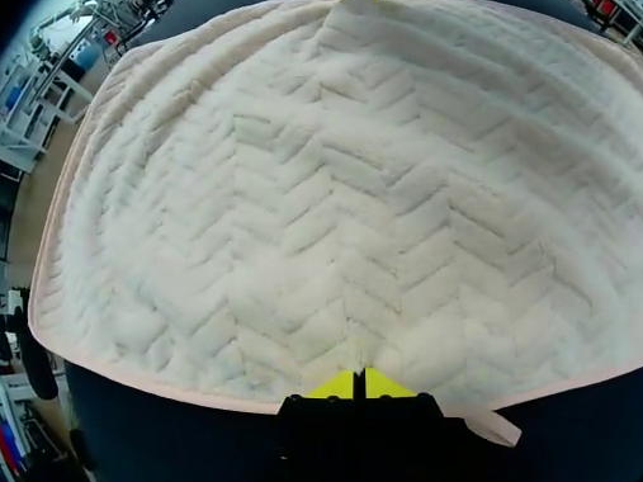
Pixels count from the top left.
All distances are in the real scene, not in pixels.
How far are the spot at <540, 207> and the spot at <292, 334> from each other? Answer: 0.134 m
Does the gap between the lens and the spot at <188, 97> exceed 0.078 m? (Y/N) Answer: Y
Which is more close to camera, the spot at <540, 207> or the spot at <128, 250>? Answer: the spot at <540, 207>
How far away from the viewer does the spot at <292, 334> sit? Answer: 0.111 m
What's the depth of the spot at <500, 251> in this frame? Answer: 0.101 m
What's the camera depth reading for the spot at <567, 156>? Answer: 0.099 m
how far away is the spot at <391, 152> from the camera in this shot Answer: 0.117 m
